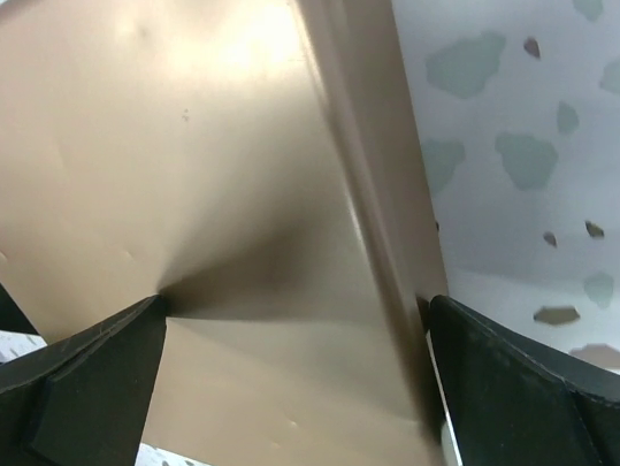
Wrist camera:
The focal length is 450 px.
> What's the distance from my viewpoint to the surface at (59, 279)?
The camera is 174 millimeters from the surface at (59, 279).
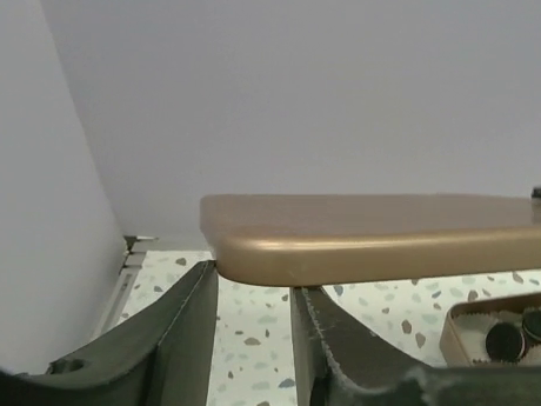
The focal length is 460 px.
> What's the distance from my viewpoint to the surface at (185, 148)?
The camera is 632 millimeters from the surface at (185, 148).
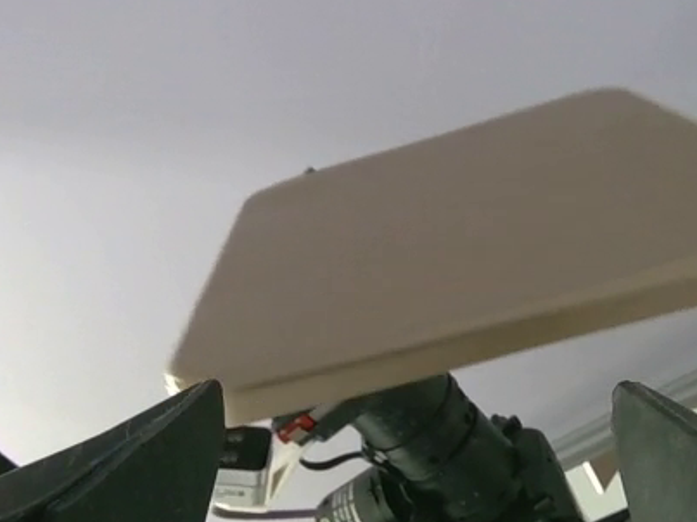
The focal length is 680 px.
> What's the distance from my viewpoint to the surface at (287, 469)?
The camera is 359 millimeters from the surface at (287, 469).
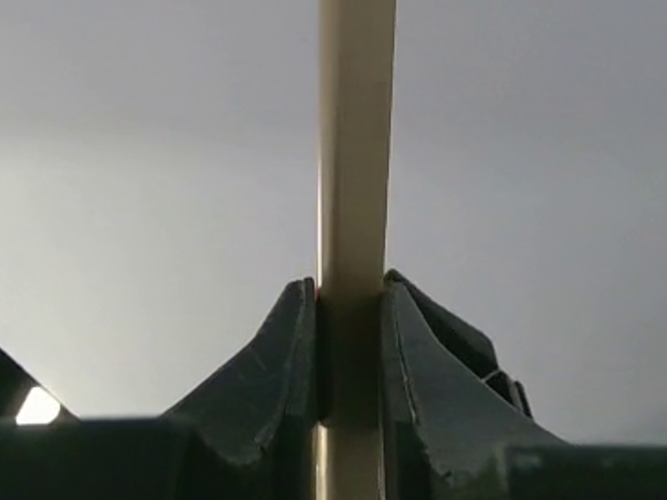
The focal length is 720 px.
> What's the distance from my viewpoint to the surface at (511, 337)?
The camera is 738 millimeters from the surface at (511, 337).
